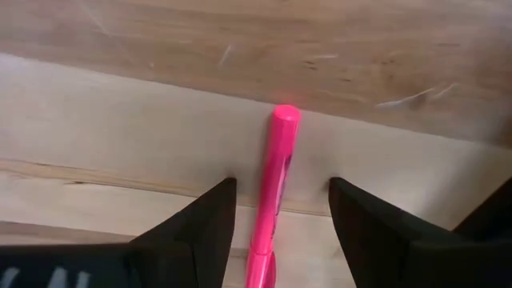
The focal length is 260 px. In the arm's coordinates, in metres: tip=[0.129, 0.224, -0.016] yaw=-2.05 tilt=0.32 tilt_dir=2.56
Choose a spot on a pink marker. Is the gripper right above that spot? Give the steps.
Pink marker: pixel (272, 201)
Going straight down, the gripper lands at: (285, 187)
Offset right in the image: about -0.006 m
Offset up in the image: about -0.002 m
Image right, in the arm's axes = (cos(yaw), sin(yaw)) = (cos(-2.05), sin(-2.05)) = (-0.461, -0.887)
Image up, in the arm's axes = (-sin(yaw), cos(yaw)) = (0.887, -0.461)
Move = offset right * image right + offset up * image up = -0.006 * (-0.461, -0.887) + (-0.002) * (0.887, -0.461) = (0.001, 0.006) m
Target = tip + move = (0.129, 0.224) + (0.001, 0.006) = (0.130, 0.230) m
Distance to move = sqrt(0.001^2 + 0.006^2) = 0.006 m
Lined up (within 0.02 m)? 0.006 < 0.02, so yes
